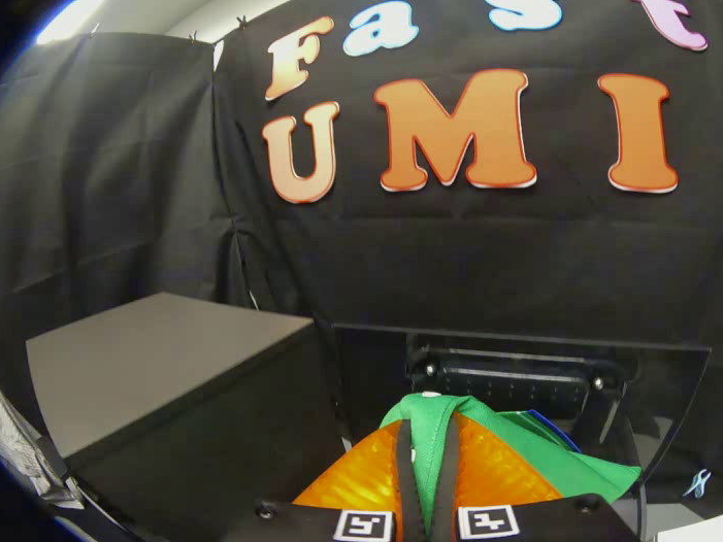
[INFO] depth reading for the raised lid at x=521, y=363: 28.3 centimeters.
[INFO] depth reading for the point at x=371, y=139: 84.9 centimeters.
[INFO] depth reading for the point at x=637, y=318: 58.0 centimeters.
